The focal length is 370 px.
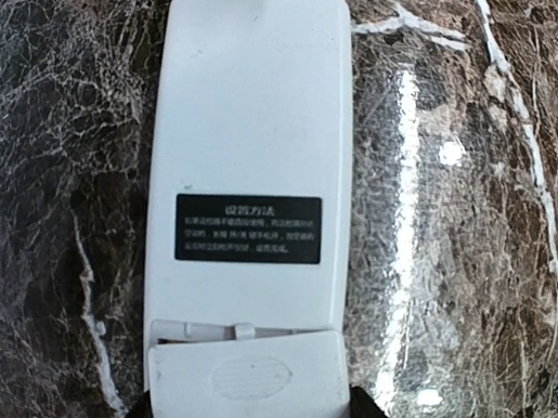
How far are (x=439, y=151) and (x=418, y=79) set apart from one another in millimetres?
26

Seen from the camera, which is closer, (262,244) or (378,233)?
(262,244)

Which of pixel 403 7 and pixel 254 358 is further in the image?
pixel 403 7

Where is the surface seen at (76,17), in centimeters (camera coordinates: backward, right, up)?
(-11.2, -7.5, 7.3)

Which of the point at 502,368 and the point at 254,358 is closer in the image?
the point at 254,358

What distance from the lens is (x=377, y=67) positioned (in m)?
0.118

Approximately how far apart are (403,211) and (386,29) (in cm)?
6.5

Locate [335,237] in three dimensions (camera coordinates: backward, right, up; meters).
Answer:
(-0.095, 0.015, -0.007)

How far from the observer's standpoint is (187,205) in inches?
3.65

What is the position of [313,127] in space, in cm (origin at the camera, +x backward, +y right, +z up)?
(-9.5, 0.9, 2.1)

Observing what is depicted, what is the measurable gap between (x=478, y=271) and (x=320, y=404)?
0.240 ft

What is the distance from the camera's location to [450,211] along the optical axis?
117 mm

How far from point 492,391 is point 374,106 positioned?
0.113 meters

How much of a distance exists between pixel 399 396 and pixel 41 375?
0.405 feet

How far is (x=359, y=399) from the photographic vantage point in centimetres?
8.4

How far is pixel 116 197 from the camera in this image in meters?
0.109

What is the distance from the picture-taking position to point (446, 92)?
0.393ft

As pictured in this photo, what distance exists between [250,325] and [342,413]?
0.033 meters

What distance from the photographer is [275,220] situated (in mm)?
94

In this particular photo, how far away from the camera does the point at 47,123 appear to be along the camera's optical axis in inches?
4.27

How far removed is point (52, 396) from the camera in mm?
101
